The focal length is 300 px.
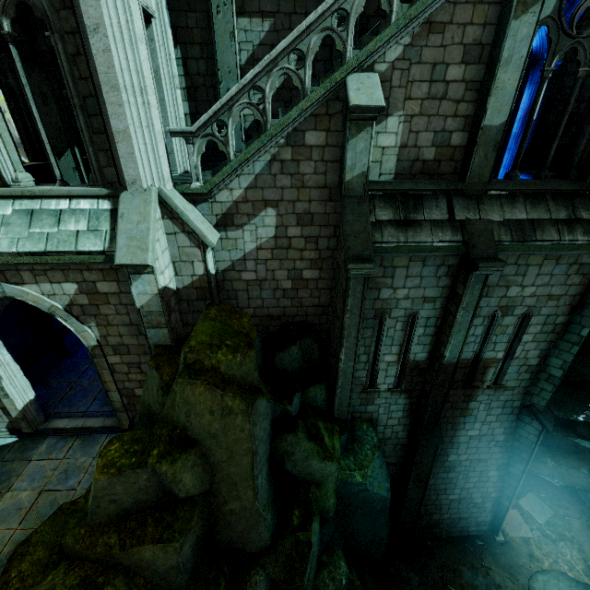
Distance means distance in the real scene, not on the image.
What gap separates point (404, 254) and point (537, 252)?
350 centimetres

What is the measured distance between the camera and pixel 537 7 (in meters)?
5.89

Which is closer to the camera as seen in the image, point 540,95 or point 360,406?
point 540,95

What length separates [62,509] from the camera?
614 centimetres

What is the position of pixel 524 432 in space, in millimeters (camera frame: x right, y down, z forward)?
(8548, 5143, 11008)

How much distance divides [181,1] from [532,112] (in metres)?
9.38

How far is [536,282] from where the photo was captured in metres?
8.28

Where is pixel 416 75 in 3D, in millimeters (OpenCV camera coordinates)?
(2750, -4987, 6691)

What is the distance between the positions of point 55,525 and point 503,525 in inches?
696

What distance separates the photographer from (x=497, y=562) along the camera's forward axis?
1277 cm

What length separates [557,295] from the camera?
8531mm

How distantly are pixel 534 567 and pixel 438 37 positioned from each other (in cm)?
1968

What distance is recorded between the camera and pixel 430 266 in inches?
311

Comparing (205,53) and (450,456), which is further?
(450,456)

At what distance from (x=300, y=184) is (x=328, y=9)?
342 cm

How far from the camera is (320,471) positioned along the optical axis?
7.59 metres

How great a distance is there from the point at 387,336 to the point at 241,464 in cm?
536

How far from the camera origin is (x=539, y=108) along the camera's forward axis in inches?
364

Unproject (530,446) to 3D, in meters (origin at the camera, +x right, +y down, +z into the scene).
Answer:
(8.80, 5.66, 11.02)

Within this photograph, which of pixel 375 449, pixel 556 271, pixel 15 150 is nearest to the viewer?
pixel 15 150

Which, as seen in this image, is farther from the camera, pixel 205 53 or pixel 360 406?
pixel 360 406

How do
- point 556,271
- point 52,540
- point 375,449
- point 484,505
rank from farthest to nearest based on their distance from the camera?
point 484,505 → point 375,449 → point 556,271 → point 52,540

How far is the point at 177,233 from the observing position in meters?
7.50
